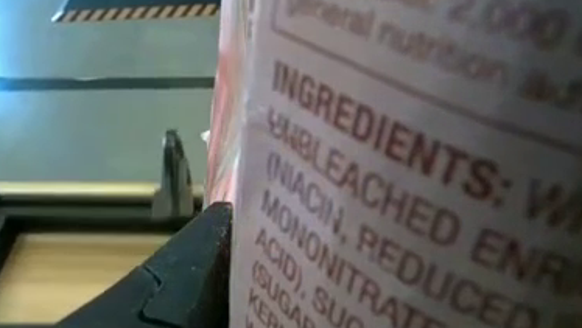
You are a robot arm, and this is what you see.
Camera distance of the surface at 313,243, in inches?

2.5 inches.

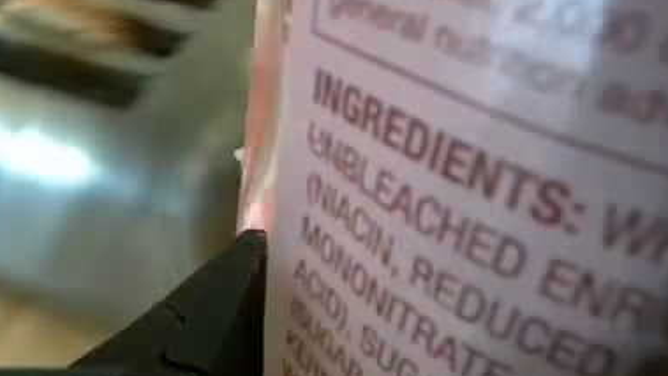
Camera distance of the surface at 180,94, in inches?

12.7 inches.

